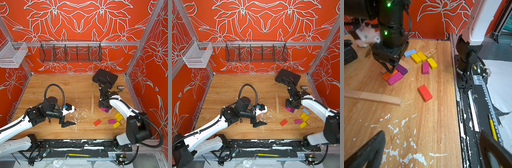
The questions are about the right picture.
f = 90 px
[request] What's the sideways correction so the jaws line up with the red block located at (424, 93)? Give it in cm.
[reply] Left: 2.8cm
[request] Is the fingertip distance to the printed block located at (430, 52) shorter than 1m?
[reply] Yes
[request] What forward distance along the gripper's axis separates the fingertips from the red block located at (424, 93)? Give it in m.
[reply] ~0.239m
